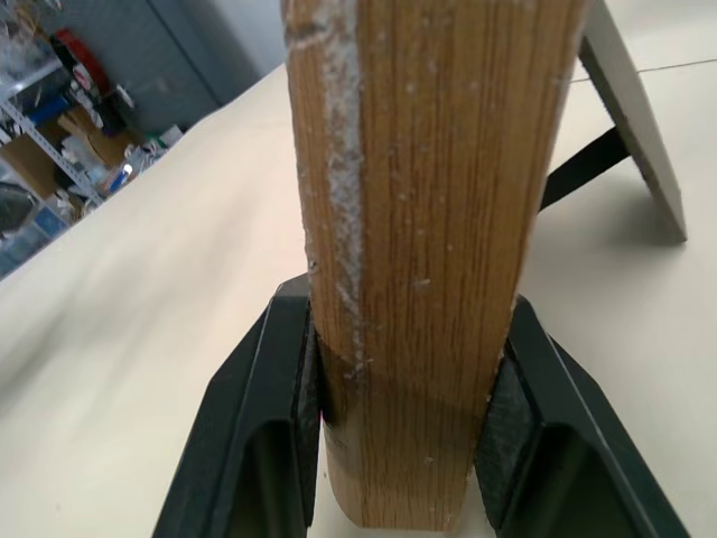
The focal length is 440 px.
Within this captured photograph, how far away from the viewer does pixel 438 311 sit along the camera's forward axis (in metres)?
0.059

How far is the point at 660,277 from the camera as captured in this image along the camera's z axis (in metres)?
0.127

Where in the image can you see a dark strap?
(577, 168)

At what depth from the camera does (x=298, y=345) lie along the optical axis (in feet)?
0.209

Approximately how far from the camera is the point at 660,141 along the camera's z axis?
0.110 metres

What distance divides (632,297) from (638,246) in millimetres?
20

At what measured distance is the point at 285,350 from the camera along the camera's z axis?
6.3cm

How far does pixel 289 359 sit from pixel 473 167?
3.5cm

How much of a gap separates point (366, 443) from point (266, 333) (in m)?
0.026

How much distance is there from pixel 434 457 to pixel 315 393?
2.5 centimetres

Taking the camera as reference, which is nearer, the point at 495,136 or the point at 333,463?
the point at 495,136

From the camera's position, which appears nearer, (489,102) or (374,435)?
(489,102)

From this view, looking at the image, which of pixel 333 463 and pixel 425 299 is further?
pixel 333 463

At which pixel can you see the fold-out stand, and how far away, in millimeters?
(627, 118), 92 millimeters

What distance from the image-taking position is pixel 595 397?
0.059m

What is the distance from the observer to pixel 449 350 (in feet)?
0.204

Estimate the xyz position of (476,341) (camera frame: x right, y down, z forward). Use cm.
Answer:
(1.7, 1.0, 6.1)

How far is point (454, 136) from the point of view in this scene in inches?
2.08

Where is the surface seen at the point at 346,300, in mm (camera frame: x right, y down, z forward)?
(-1, 4, 59)
